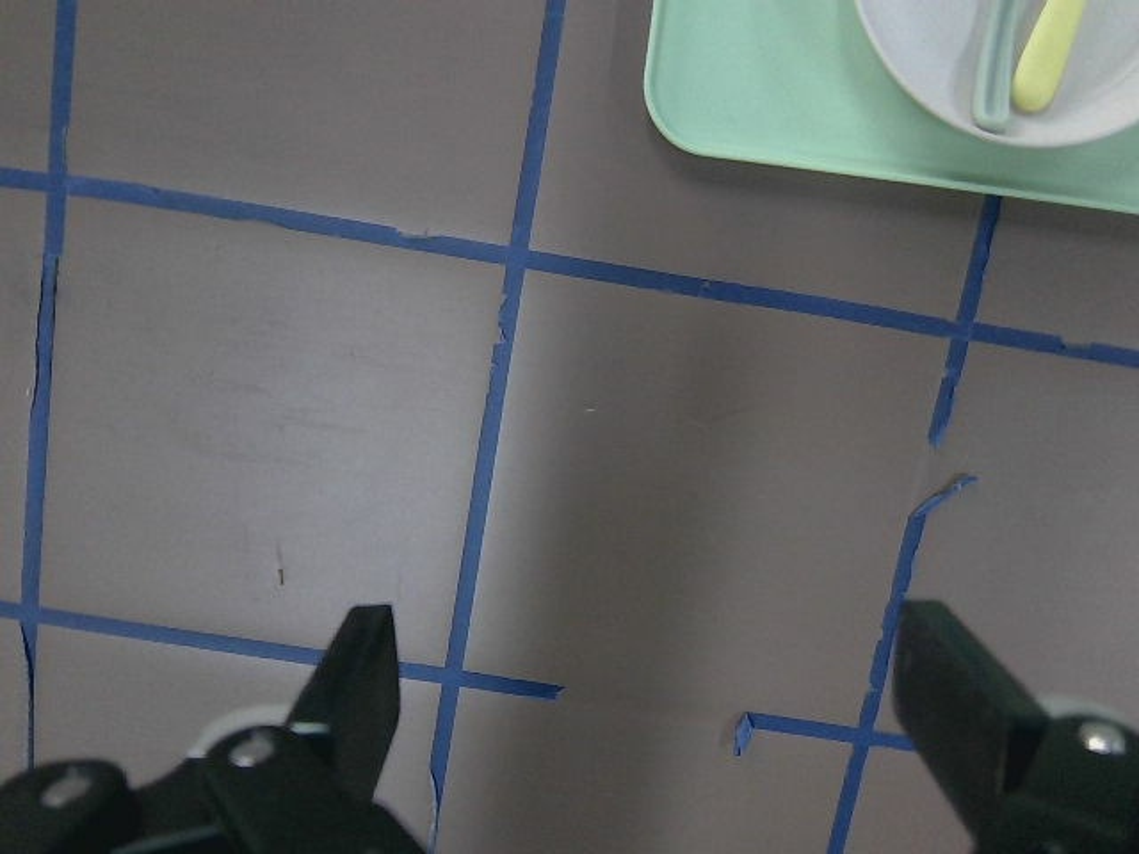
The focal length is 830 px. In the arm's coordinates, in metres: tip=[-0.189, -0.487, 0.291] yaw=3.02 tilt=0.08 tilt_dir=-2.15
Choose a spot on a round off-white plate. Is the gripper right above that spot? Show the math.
Round off-white plate: at (928, 40)
Where the gripper would land: (600, 421)
Error right in the picture ≈ 0.165 m
Error up in the picture ≈ 0.189 m
Picture right, in the arm's axes = (cos(yaw), sin(yaw)) = (cos(3.02), sin(3.02)) = (-0.993, 0.121)
Picture up, in the arm's axes = (-sin(yaw), cos(yaw)) = (-0.121, -0.993)
Move = error right * picture right + error up * picture up = 0.165 * (-0.993, 0.121) + 0.189 * (-0.121, -0.993) = (-0.187, -0.168) m
Goal = tip + move = (-0.189, -0.487) + (-0.187, -0.168) = (-0.376, -0.655) m
Distance to move = sqrt((-0.187)^2 + (-0.168)^2) = 0.251 m
Lined up (within 0.02 m)? 0.251 >= 0.02, so no
